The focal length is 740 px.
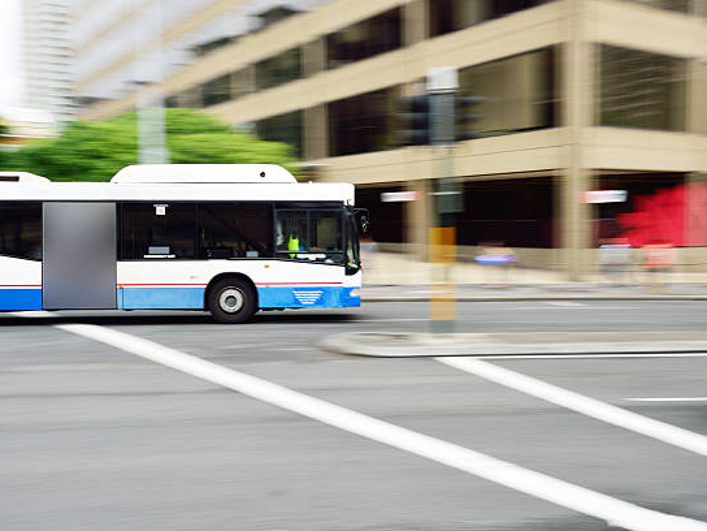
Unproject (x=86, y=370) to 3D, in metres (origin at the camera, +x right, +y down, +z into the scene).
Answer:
(-3.50, 1.37, 9.62)

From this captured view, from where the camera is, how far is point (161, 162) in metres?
20.8

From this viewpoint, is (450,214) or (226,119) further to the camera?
(226,119)

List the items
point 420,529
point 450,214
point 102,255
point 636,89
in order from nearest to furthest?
1. point 420,529
2. point 450,214
3. point 102,255
4. point 636,89

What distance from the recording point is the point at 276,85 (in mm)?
42555

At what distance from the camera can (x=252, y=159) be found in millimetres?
28072

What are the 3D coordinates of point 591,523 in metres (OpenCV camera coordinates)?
(1.53, 1.65, 4.71)

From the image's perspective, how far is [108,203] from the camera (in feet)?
47.2

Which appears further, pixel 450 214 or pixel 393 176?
pixel 393 176

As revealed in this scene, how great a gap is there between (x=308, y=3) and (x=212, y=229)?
94.0 ft

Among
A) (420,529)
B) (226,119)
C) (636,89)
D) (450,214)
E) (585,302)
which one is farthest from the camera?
(226,119)

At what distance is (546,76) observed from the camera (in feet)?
89.4

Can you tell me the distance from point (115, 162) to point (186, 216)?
42.2 feet

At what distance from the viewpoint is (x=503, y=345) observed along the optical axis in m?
11.0

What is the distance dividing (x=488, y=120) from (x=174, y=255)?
19.4m

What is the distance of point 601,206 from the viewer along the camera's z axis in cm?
2772

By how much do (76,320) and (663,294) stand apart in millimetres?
15769

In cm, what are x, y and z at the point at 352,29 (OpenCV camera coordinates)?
(-3, -1175, 3663)

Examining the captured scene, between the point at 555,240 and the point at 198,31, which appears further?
the point at 198,31

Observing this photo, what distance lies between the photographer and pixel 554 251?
2836 cm

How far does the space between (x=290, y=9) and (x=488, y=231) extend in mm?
17625

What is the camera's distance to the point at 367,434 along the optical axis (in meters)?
6.72

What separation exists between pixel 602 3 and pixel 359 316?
56.2 feet
